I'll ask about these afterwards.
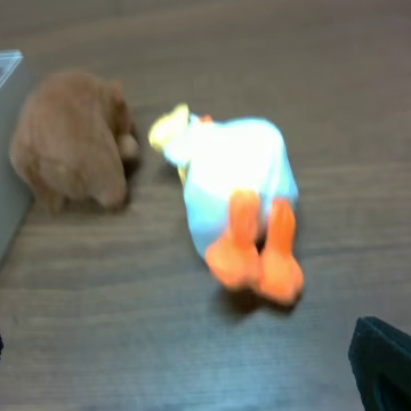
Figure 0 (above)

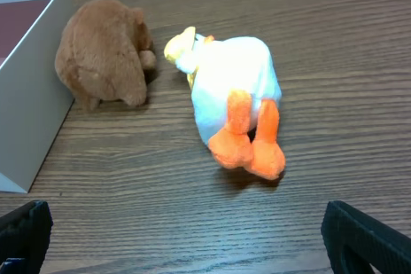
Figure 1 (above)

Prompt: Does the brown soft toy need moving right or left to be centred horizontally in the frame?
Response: Right

